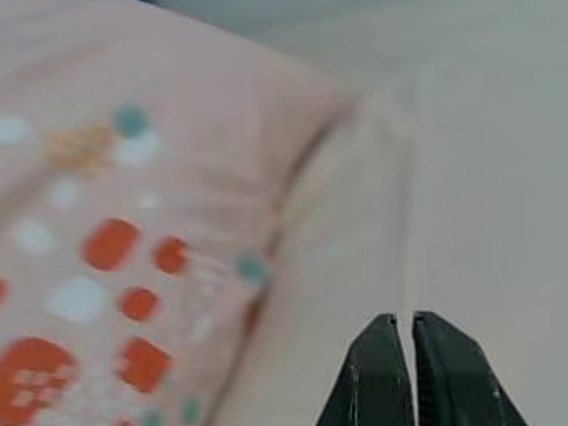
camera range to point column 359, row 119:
26in.
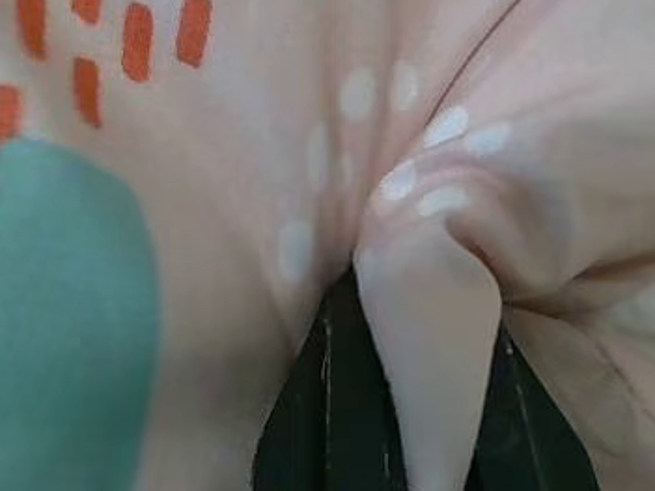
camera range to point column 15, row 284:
3in.
